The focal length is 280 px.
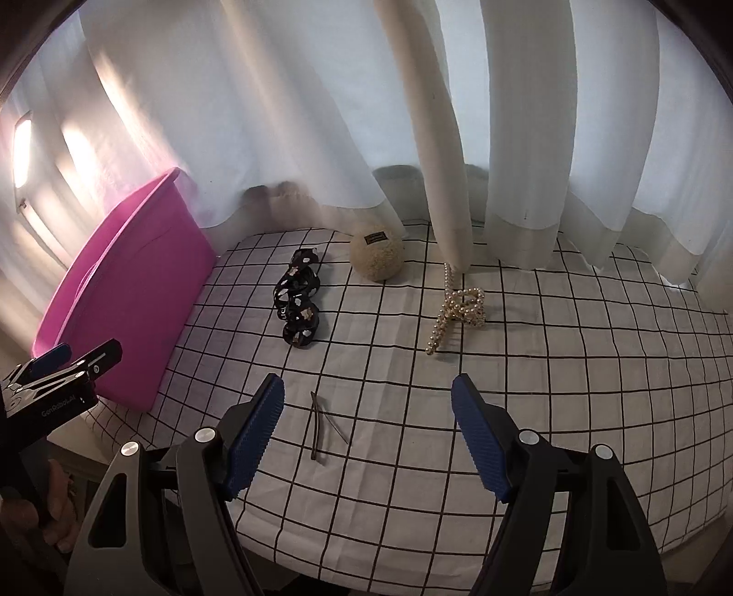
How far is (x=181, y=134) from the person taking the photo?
261 mm

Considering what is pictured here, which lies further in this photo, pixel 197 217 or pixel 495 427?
pixel 197 217

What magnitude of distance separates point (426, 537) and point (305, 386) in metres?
0.190

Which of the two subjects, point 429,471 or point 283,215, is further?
point 283,215

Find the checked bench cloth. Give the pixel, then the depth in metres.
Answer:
[573, 390], 0.215 metres

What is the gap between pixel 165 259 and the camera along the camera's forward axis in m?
0.320

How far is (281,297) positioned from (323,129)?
0.196 m

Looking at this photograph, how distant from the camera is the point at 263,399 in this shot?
0.092 meters

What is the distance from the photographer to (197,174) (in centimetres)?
31.5

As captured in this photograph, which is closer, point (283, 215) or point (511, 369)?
point (511, 369)

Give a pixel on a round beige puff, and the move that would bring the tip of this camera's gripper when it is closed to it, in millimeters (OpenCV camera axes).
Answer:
[377, 252], offset (9, -103, 181)

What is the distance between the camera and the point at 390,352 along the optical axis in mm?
282

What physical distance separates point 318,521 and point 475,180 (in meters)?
0.414

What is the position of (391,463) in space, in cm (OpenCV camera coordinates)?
(2.0, 13.2, 22.3)

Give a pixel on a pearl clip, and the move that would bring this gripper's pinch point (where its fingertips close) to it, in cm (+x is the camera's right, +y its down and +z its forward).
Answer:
(458,310), offset (8.7, -3.9, 13.4)

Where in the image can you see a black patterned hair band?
(298, 300)

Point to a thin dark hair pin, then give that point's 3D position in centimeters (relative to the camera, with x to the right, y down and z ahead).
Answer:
[316, 426], at (-5.0, 10.9, 25.5)

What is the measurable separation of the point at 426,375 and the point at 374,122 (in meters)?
0.288

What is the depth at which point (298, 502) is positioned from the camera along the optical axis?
0.214 metres

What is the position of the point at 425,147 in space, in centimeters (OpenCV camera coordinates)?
(4.9, -13.9, 20.5)

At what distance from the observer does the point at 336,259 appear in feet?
1.221

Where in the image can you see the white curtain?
(321, 115)

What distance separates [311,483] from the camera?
8.83 inches
